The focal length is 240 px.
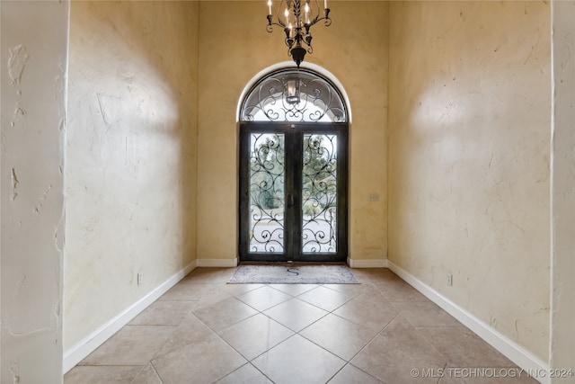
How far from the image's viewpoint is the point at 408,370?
1577 mm

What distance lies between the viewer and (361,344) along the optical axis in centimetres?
183

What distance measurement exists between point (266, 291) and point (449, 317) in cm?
186

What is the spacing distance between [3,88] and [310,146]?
361 cm

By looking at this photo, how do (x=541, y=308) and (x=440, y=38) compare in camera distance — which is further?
(x=440, y=38)

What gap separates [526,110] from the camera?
160 cm

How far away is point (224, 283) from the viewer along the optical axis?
9.86ft

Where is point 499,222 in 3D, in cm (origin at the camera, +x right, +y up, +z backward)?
(162, -23, -180)

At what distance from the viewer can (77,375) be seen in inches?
60.1

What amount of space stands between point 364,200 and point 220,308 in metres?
2.50

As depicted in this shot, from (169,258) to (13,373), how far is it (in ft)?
8.49

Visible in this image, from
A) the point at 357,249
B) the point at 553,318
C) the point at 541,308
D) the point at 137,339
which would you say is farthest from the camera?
the point at 357,249

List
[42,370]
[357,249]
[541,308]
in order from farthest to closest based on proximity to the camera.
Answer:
[357,249], [541,308], [42,370]

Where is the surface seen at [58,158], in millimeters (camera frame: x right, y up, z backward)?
(-541, 79, -559)

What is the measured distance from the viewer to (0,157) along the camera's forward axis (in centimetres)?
45

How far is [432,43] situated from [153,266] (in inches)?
153

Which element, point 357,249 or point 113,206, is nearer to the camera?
point 113,206

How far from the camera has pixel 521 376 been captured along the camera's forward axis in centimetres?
155

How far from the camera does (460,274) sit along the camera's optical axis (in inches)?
85.9

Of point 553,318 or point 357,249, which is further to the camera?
point 357,249

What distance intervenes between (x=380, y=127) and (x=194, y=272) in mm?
3531

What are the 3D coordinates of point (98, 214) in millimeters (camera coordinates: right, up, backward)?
(-1454, -173, -1816)

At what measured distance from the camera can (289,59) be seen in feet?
12.1
